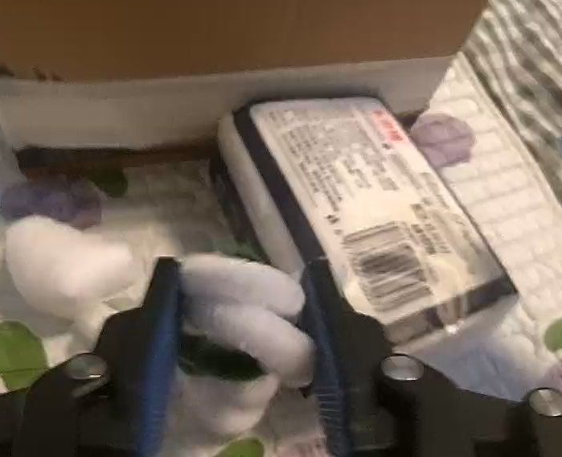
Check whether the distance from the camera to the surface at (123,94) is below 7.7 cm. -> no
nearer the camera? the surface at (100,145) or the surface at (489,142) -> the surface at (100,145)
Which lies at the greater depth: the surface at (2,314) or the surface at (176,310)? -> the surface at (2,314)
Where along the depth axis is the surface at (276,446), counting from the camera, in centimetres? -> ~16.4 cm
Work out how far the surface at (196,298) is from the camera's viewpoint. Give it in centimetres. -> ~11.0 cm
